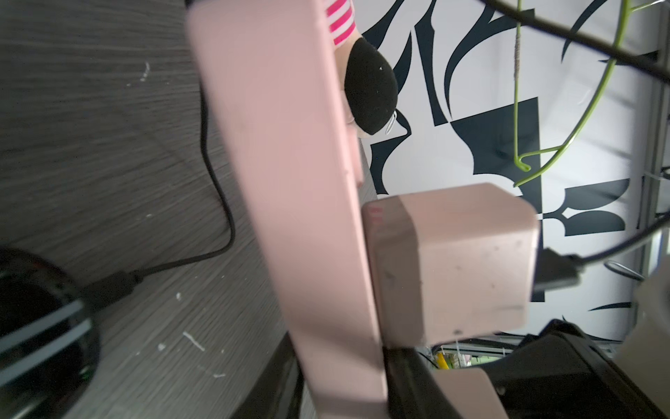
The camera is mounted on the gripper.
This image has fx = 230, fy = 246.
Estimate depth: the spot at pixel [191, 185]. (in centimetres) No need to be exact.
Its depth is about 14 cm.
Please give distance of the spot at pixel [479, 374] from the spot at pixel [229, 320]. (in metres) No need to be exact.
0.14 m or so.
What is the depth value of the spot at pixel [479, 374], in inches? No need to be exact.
4 in from the camera.
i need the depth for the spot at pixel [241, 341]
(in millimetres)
Maybe 151 mm.
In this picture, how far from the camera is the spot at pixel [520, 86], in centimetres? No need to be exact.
The spot at pixel [520, 86] sits about 39 cm away.
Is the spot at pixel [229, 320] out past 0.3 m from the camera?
no
